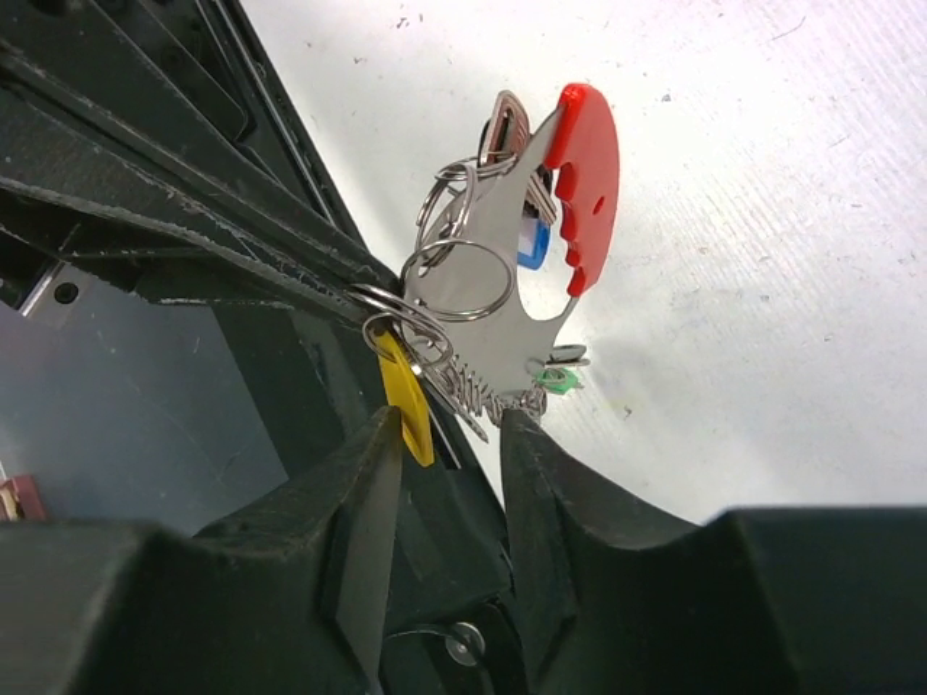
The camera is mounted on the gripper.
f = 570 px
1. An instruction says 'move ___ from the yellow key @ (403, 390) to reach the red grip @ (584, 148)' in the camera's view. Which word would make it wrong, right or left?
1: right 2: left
2: left
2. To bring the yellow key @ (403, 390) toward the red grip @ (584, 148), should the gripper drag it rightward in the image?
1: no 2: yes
2: yes
